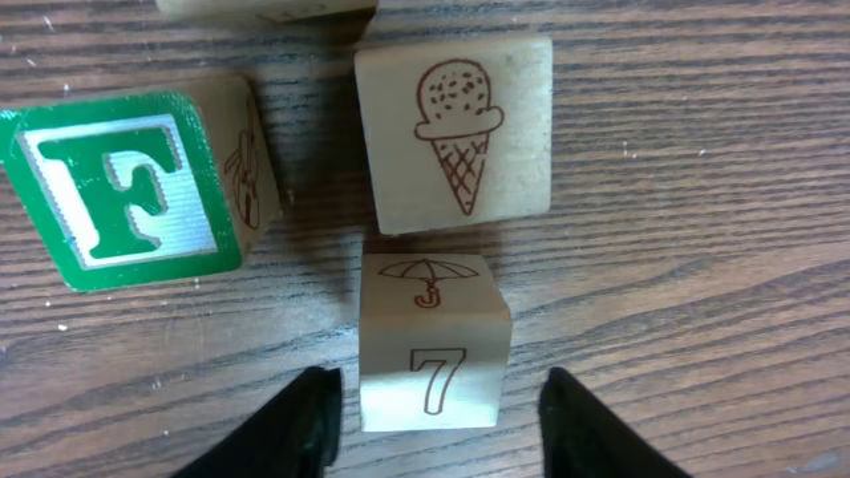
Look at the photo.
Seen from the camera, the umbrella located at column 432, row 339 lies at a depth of 8.5cm.
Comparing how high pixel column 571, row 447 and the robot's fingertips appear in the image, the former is lower.
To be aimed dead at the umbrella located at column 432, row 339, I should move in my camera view up.
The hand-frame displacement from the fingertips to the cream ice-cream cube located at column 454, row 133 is 0.5cm right, 5.7cm up and 0.2cm back.
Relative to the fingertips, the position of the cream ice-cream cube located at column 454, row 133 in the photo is higher.
